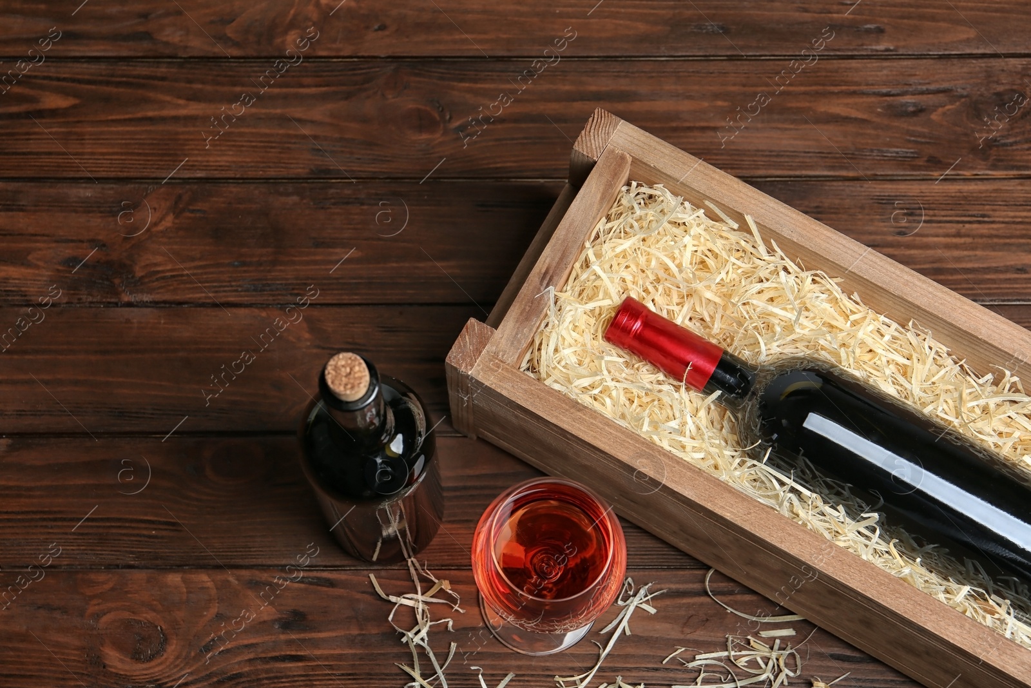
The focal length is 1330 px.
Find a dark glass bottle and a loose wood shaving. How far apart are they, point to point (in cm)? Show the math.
Dark glass bottle: at (371, 462), depth ~ 72.9 cm
Loose wood shaving: at (747, 615), depth ~ 87.1 cm
Offset across the image ~ 25.6 cm
Depth offset = 87.1 - 72.9 = 14.2 cm
Total distance = sqrt(offset across the image**2 + depth offset**2) = sqrt(25.6**2 + 14.2**2) = 29.3 cm
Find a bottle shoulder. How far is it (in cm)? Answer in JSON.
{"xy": [369, 453], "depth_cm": 72.6}
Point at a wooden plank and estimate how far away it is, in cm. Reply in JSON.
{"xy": [559, 256], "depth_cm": 81.4}
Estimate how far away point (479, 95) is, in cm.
99.4
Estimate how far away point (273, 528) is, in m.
0.889
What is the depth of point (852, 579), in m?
0.754
